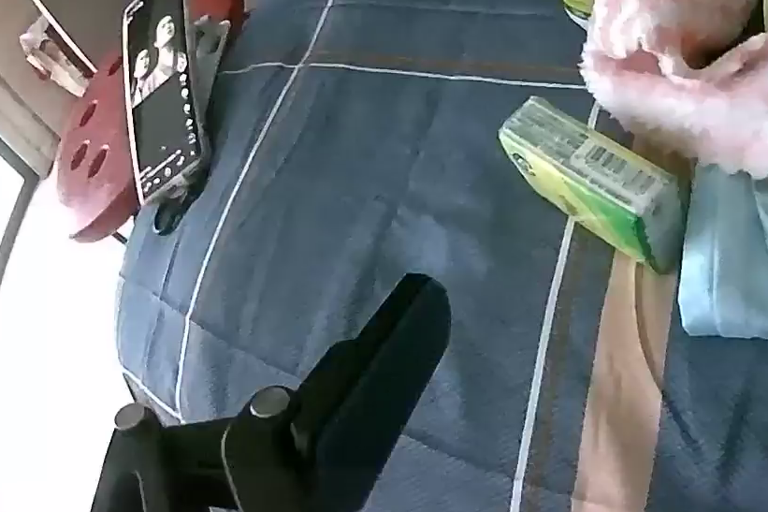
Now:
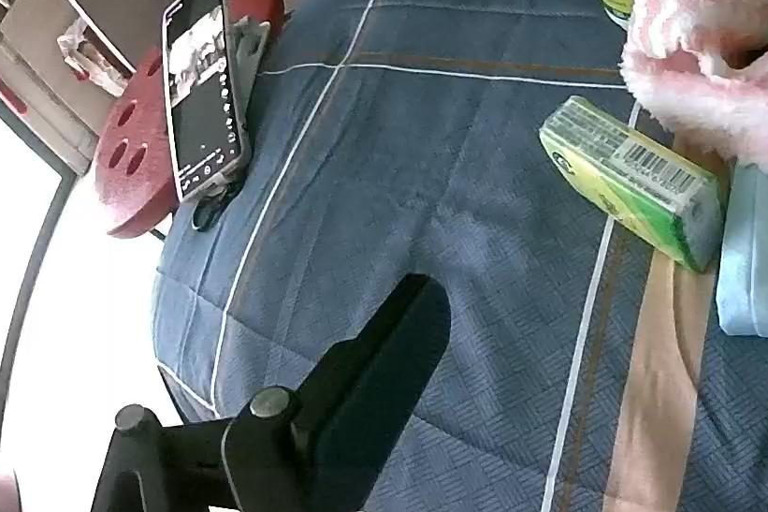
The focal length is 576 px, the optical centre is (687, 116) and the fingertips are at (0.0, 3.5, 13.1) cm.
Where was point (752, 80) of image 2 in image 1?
[713, 80]
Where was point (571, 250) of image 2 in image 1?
[531, 252]
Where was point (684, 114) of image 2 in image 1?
[644, 115]
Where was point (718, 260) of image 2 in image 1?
[680, 261]
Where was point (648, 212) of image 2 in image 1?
[609, 214]
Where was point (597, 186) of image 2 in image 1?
[557, 187]
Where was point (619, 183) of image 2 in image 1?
[580, 185]
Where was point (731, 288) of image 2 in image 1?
[694, 289]
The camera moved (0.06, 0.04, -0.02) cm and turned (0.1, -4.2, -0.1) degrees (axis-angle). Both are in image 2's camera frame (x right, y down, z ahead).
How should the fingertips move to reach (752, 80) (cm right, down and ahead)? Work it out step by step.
Match in image 1: (713, 80)
Lens distortion: small
With the camera's turn undone = (713, 80) rotated by (-0.1, 4.2, 0.1) degrees = (756, 81)
Shift in x = 756 - 752 = 4 px, too small to triangulate
Estimated depth ~ 18.7 cm
Right of the camera = (x - centre x) * depth / focal length = (752 - 687) * 18.7 / 576 = 2.1 cm
Down from the camera = (y - centre y) * depth / focal length = (80 - 116) * 18.7 / 576 = -1.2 cm
Offset = (right, down, depth) - fingertips = (2.1, -1.2, 18.7) - (0.0, 3.5, 13.1) = (2.1, -4.7, 5.6) cm
Would the fingertips close on that exact spot? no
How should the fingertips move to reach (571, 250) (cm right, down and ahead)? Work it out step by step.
Match in image 1: (531, 252)
Lens distortion: small
With the camera's turn undone = (531, 252) rotated by (-0.1, 4.2, 0.1) degrees = (575, 251)
Shift in x = 575 - 571 = 4 px, too small to triangulate
Estimated depth ~ 22.3 cm
Right of the camera ~ -4.7 cm
Down from the camera ~ 5.4 cm
Offset = (right, down, depth) - fingertips = (-4.7, 5.4, 22.3) - (0.0, 3.5, 13.1) = (-4.7, 1.9, 9.2) cm
Would the fingertips close on that exact spot? no
